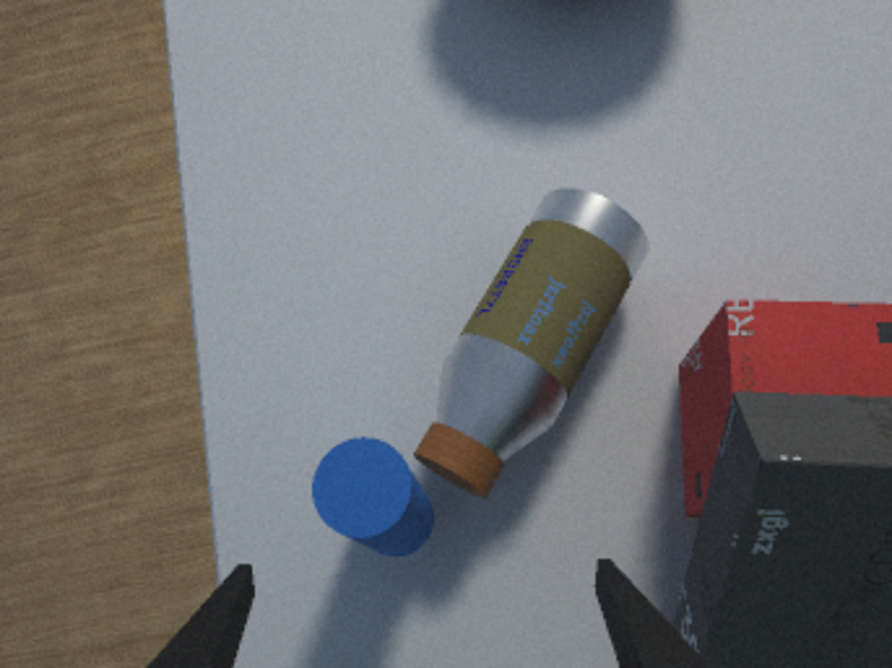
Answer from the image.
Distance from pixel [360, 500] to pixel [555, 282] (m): 0.102 m
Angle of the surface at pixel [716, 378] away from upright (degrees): 0 deg
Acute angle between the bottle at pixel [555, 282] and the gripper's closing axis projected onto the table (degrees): 59 deg
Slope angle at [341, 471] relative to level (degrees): 0 deg
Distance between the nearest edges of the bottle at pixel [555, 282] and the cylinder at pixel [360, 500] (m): 0.007 m
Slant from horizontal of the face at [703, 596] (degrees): 90 deg
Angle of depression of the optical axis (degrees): 68 deg
